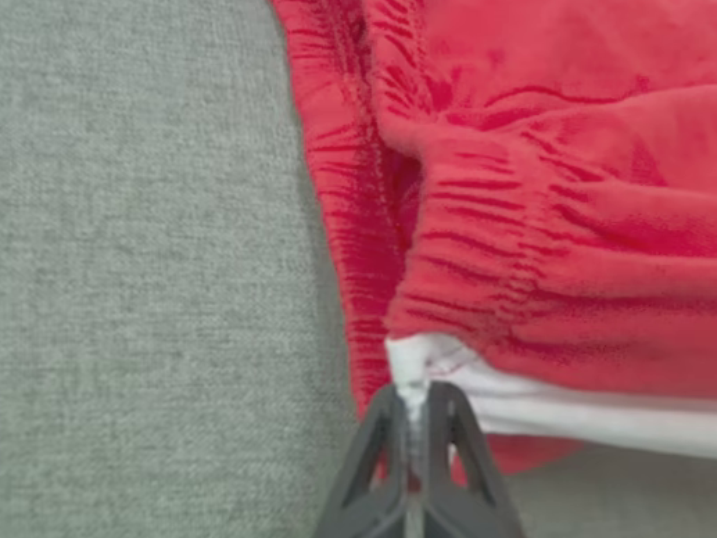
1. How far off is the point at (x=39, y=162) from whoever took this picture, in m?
Approximately 0.144 m.
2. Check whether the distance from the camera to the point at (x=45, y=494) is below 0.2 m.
Yes.
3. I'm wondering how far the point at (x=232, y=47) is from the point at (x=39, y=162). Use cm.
Approximately 6.2 cm.
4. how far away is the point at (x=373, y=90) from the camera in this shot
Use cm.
Approximately 17.1 cm.
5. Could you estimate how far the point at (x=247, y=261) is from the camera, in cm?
Approximately 14.3 cm.
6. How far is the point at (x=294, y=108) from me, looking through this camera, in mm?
Approximately 176 mm.
